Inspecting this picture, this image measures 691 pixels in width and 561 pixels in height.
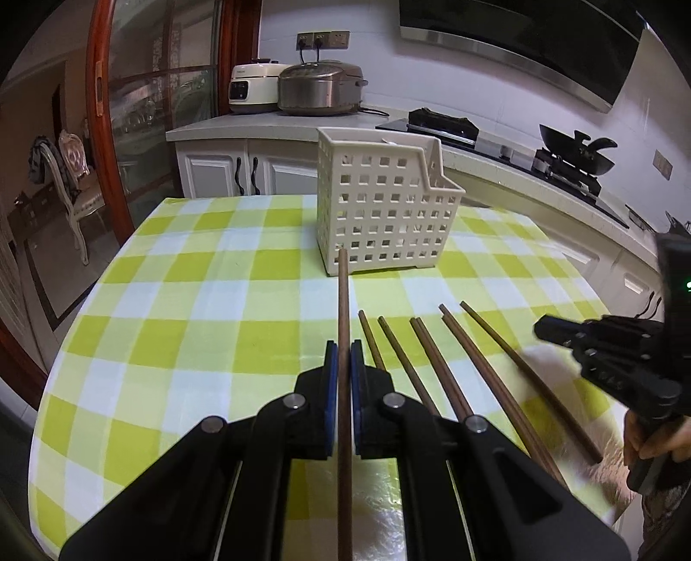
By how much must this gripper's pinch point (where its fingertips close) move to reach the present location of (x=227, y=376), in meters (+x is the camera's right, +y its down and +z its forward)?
(-0.095, 0.040, 0.063)

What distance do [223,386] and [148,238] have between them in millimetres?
299

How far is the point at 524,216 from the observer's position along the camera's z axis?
1.690 ft

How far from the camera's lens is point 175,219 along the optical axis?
37.6cm

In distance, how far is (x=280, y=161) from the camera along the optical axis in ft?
2.244

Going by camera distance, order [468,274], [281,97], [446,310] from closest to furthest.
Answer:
[446,310], [468,274], [281,97]

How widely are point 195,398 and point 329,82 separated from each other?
0.883 m

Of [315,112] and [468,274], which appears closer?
[468,274]

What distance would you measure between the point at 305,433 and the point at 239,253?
0.288 meters

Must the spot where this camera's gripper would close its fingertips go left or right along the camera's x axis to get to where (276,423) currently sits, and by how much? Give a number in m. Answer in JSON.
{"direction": "left", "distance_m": 0.019}

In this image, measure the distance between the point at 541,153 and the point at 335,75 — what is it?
0.730 m

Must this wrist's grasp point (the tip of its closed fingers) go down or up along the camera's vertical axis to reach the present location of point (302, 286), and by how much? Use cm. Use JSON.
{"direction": "up", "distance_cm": 3.3}

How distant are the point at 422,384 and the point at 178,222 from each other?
416 mm

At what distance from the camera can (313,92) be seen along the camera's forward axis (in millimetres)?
686

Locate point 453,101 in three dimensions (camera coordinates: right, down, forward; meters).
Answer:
(0.446, -0.748, 0.835)

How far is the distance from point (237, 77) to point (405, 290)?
3.493 ft

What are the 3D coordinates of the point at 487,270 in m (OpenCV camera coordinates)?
(0.198, -0.020, 0.333)

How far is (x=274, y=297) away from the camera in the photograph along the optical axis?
0.265m

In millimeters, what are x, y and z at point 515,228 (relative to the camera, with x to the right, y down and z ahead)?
(347, -113, 454)

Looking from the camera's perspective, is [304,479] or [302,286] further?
[302,286]

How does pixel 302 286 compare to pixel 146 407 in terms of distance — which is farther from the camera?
pixel 302 286

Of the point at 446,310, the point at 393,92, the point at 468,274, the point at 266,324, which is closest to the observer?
the point at 266,324

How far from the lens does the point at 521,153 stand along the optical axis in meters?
0.788

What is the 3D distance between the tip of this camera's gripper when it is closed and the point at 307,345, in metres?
0.101

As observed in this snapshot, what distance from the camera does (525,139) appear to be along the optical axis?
0.802 m

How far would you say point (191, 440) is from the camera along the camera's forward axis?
2.10 inches

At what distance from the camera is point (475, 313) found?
268 mm
